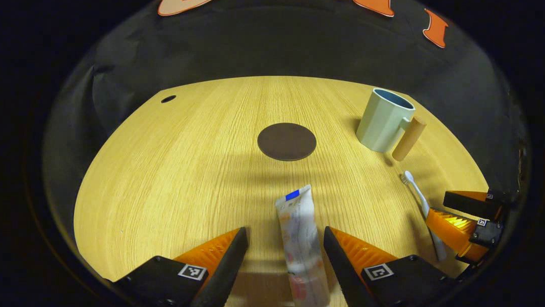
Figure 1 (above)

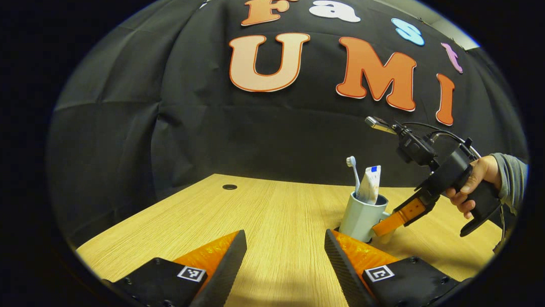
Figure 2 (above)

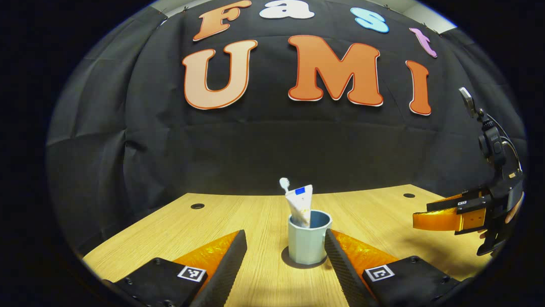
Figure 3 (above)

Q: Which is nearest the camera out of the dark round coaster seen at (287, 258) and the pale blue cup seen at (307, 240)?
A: pale blue cup
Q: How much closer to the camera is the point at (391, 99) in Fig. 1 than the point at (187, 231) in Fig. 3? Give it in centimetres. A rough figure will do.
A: 15
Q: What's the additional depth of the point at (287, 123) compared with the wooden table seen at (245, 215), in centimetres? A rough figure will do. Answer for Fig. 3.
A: 9
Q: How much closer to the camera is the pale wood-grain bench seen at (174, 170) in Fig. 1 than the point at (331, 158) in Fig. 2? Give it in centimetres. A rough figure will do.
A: 39
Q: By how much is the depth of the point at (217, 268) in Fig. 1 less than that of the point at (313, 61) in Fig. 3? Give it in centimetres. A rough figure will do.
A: 43
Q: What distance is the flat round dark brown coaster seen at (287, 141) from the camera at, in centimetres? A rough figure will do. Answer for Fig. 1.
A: 26
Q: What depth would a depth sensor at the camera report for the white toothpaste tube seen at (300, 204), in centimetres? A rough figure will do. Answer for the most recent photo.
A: 23
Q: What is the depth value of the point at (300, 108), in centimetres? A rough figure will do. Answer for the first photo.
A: 34
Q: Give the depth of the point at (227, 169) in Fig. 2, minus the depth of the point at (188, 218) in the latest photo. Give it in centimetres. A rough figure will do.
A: 24
